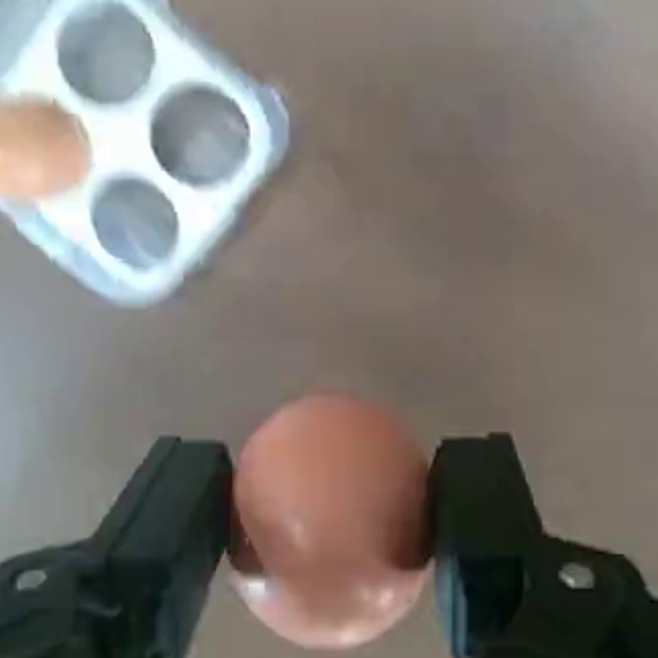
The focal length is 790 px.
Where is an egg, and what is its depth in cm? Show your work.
Location: (331, 477)
Edges: (330, 396), (330, 648)
Apparent size = 648 - 396 = 252 px
Actual size ≈ 4.0 cm
Distance = focal length × actual size / apparent size = 790 × 4.0 / 252 = 12.5 cm
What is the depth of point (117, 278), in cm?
31.7
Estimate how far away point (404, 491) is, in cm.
12.6
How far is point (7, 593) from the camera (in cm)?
9.3
